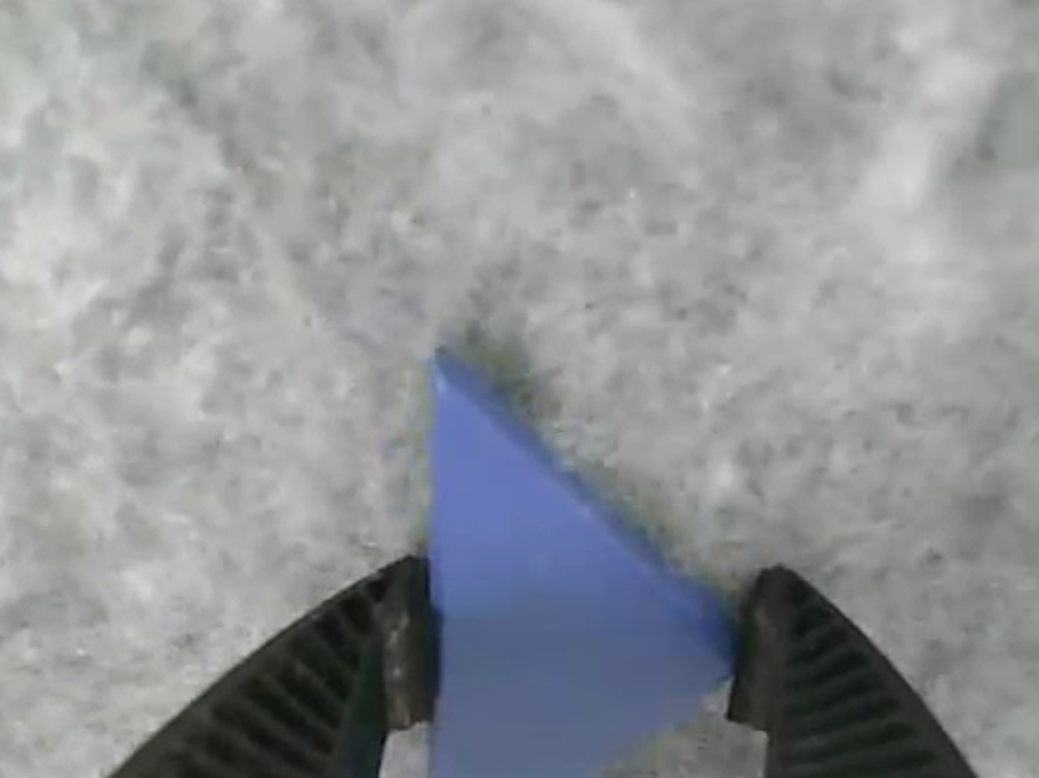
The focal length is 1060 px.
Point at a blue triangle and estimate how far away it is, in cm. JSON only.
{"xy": [581, 647], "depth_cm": 11.4}
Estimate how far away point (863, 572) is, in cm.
11.7
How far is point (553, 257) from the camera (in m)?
0.102
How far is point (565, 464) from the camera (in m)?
0.110
